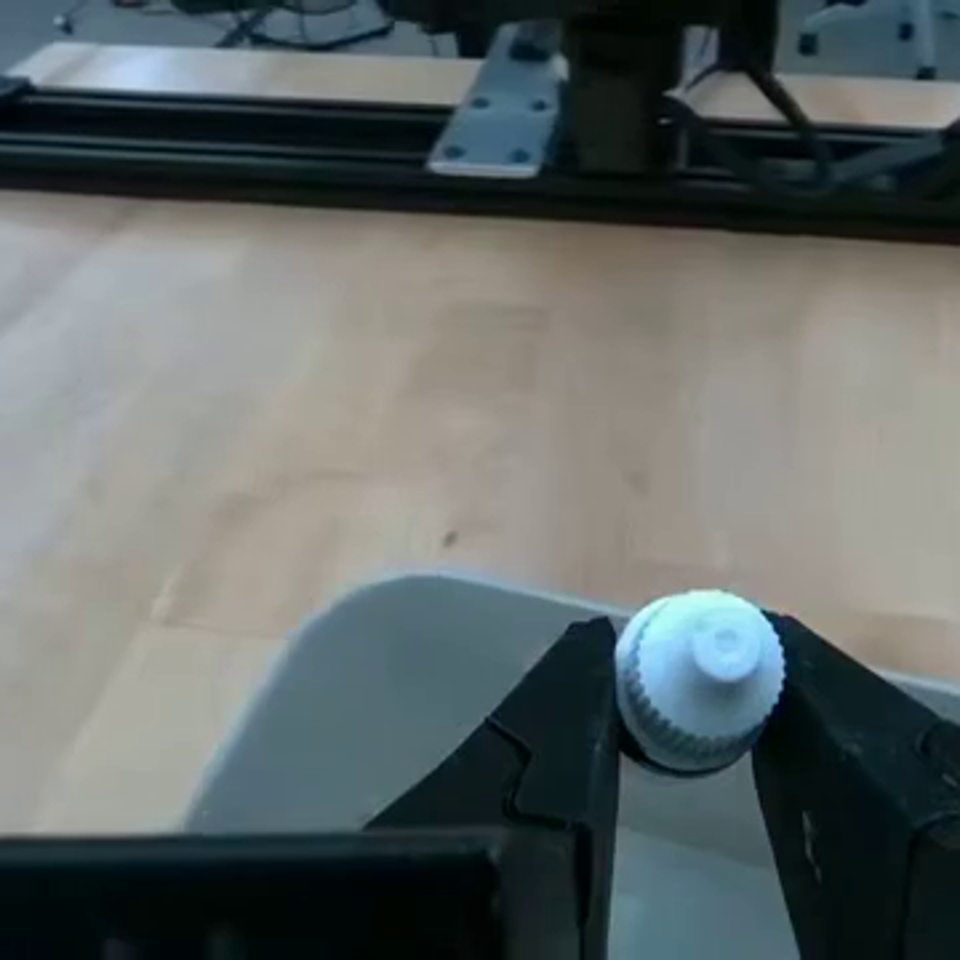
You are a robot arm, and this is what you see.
1. For this image, determine the depth of the small white-capped food coloring bottle at column 697, row 684.
3.2 in
2. How wide is the small white-capped food coloring bottle at column 697, row 684, so I know how far to open the claw?
0.7 in
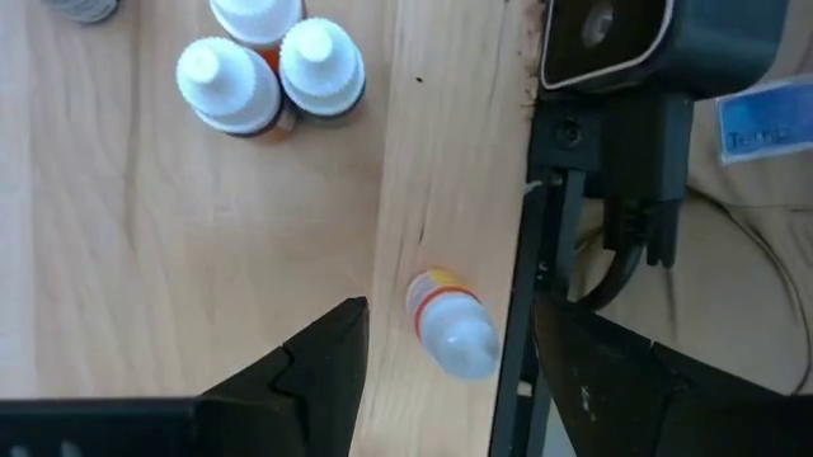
3. For this image, determine the depth of the fallen food coloring bottle at column 450, row 326.
3.6 in
4. How wide is the fallen food coloring bottle at column 450, row 326, so I know how far to open the claw?
0.7 in
